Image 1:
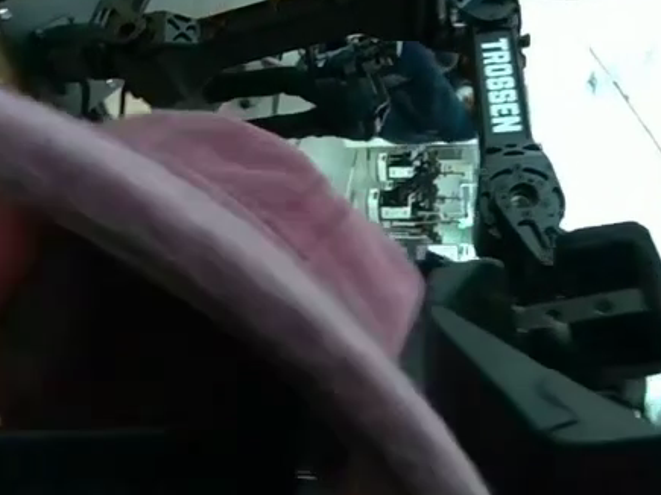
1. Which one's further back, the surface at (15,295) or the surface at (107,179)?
surface at (15,295)
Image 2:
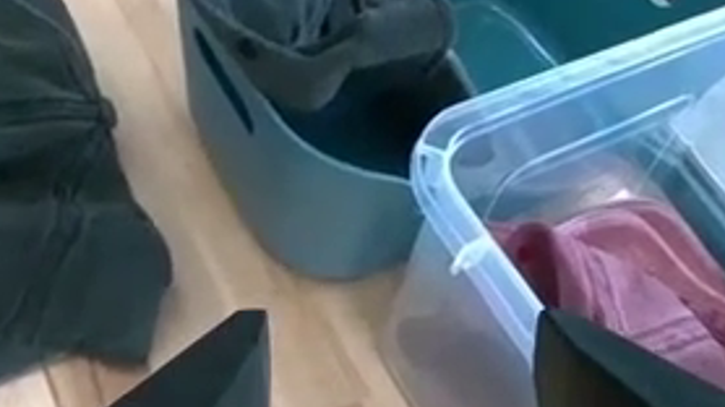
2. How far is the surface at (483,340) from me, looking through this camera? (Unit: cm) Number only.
31.0
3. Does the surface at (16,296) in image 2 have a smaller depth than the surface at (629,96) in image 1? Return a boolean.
True
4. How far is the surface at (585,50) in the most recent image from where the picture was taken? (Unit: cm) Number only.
53.1
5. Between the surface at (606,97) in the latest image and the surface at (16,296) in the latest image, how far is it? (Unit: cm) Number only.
26.1
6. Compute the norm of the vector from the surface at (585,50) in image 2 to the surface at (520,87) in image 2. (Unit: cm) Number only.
23.0
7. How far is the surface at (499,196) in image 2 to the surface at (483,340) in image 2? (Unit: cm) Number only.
7.8
